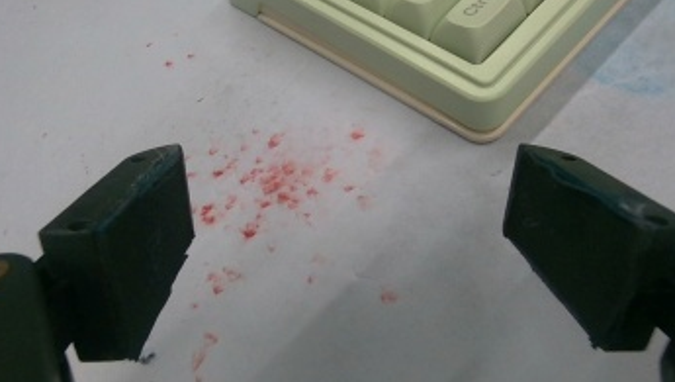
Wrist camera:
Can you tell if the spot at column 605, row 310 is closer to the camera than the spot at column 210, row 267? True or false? True.
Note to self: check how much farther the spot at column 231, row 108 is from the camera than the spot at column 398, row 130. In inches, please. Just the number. 1.1
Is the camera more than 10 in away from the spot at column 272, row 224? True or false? False.
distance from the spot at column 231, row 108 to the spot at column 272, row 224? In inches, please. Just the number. 2.3
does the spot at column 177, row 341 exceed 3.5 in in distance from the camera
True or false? True.
